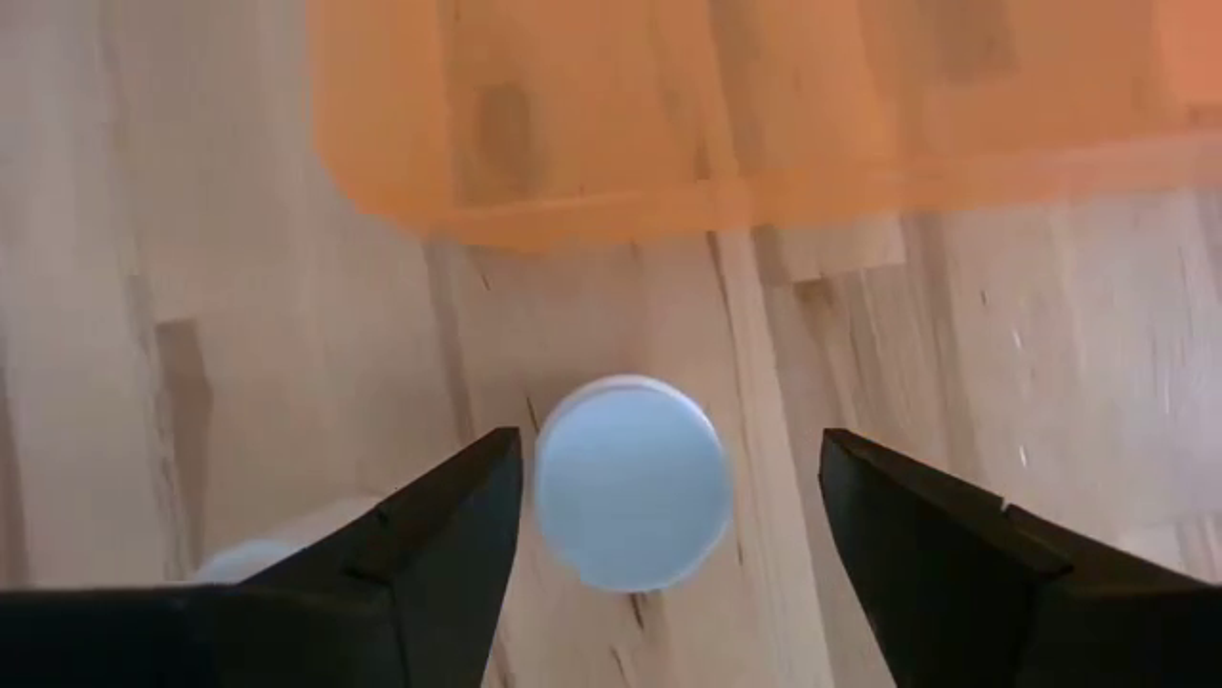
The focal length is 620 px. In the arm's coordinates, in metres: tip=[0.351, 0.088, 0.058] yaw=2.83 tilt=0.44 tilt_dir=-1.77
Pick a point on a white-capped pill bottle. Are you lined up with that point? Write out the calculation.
White-capped pill bottle: at (634, 484)
Where the gripper would land: (683, 450)
Error right in the image ≈ -0.009 m
Error up in the image ≈ -0.006 m
Image right, in the arm's axes = (cos(yaw), sin(yaw)) = (cos(2.83), sin(2.83)) = (-0.952, 0.307)
Image up, in the arm's axes = (-sin(yaw), cos(yaw)) = (-0.307, -0.952)
Move = error right · image right + error up · image up = -0.009 · (-0.952, 0.307) + (-0.006) · (-0.307, -0.952) = (0.010, 0.003) m
New position = tip + move = (0.351, 0.088) + (0.010, 0.003) = (0.361, 0.091) m
Distance to move = √(0.010² + 0.003²) = 0.010 m
Lined up (within 0.02 m)? 0.010 < 0.02, so yes
